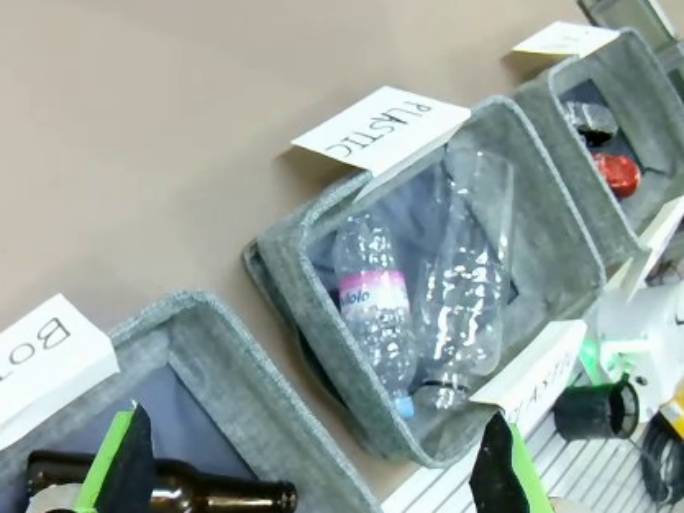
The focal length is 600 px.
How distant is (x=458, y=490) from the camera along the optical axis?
2.243ft

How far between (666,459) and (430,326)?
0.645 metres

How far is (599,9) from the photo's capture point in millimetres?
2516

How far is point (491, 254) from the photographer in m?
0.601

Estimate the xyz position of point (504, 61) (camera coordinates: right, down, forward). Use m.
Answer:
(0.208, -0.245, 0.709)

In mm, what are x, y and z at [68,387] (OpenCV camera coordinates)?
(-165, 79, 328)

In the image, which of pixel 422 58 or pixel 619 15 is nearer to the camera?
pixel 422 58

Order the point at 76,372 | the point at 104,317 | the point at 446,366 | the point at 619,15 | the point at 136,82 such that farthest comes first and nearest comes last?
the point at 619,15
the point at 446,366
the point at 136,82
the point at 104,317
the point at 76,372

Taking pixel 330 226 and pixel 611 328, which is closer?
pixel 330 226

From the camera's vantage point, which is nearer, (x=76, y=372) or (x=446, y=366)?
(x=76, y=372)

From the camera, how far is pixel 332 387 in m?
0.487

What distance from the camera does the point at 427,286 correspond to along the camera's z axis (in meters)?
0.553

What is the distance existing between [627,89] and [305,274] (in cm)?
62.3

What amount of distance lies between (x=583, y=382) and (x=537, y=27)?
515mm

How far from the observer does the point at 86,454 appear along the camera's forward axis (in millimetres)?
351

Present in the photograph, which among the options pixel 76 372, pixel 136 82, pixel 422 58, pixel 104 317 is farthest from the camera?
pixel 422 58

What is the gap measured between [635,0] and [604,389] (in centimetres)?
237.9

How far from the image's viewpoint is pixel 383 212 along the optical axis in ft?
1.800

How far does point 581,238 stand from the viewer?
0.555 metres

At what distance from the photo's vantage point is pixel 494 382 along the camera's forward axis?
49.6 centimetres

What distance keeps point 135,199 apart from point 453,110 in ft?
0.909

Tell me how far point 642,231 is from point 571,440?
12.48 inches

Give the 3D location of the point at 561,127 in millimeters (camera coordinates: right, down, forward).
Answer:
(227, -133, 577)
